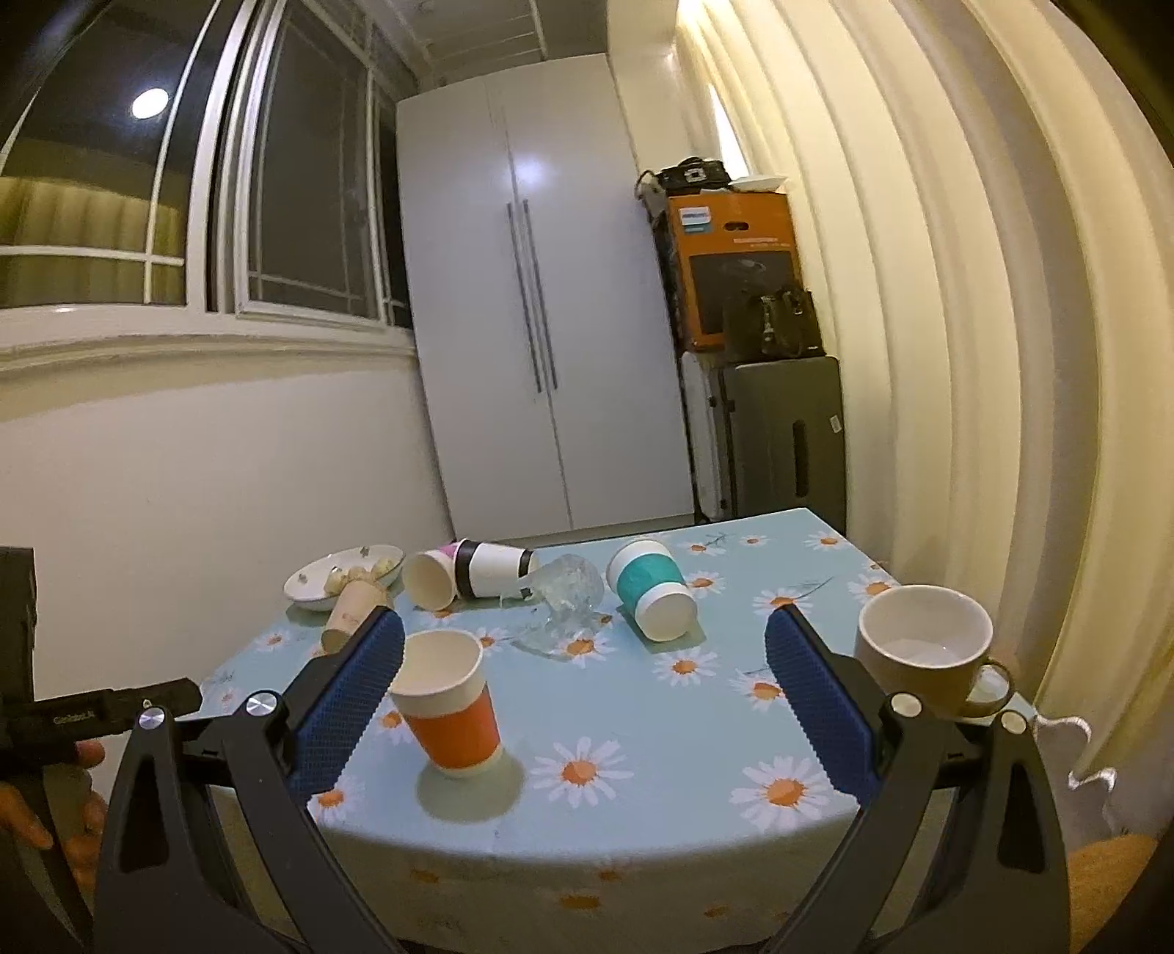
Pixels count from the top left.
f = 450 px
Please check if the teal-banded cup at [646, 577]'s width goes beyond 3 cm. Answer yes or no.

yes

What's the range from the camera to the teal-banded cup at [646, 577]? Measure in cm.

39.9 cm

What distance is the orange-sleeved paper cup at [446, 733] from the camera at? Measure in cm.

23.9 cm

